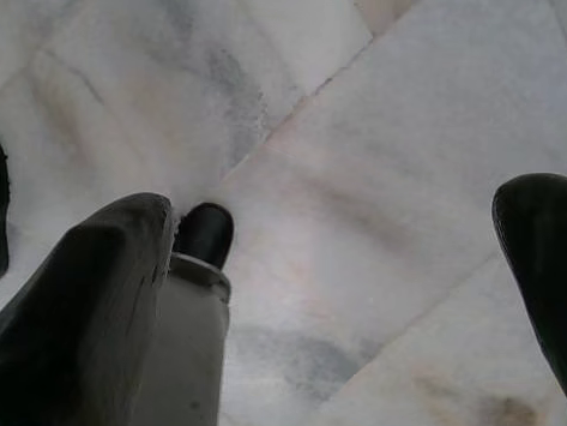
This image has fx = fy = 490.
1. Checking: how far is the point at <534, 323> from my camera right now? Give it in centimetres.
approximately 9.0 cm
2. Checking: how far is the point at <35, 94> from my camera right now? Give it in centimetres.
approximately 58.7 cm
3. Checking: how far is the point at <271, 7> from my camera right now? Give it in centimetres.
approximately 59.6 cm
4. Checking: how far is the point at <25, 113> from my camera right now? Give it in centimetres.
approximately 58.9 cm
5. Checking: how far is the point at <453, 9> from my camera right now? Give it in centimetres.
approximately 61.5 cm
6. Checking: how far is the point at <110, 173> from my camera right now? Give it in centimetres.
approximately 60.9 cm
